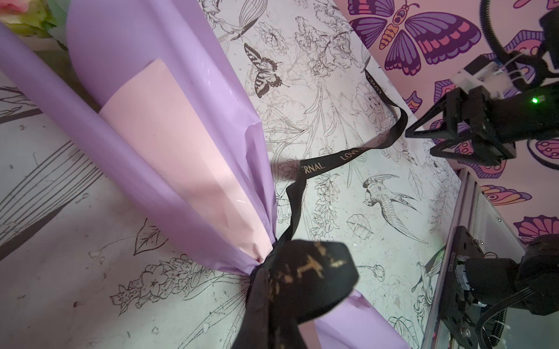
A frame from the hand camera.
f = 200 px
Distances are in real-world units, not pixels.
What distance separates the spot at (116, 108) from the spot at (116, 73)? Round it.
Around 0.02 meters.

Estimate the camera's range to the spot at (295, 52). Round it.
Around 0.35 meters.

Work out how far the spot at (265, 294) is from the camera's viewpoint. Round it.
Around 0.07 meters.

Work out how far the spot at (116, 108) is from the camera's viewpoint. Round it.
Around 0.12 meters.

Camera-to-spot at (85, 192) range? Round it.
Around 0.16 meters.

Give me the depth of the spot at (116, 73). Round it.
Around 0.11 meters.

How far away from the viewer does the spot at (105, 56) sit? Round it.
Around 0.11 meters.

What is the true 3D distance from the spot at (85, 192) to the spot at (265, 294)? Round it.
Around 0.17 meters.

